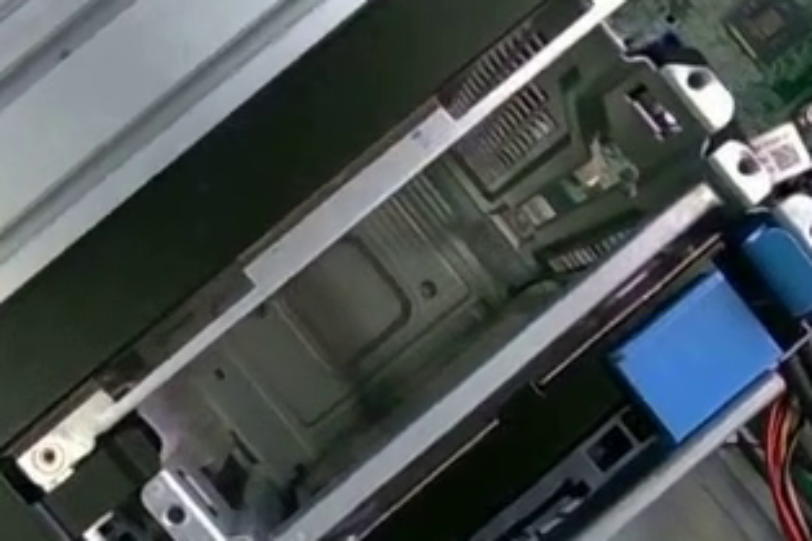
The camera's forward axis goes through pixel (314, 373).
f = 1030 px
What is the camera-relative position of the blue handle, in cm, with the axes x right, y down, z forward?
7.0, -0.3, 18.8

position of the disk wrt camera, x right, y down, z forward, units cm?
3.6, 2.3, 19.2

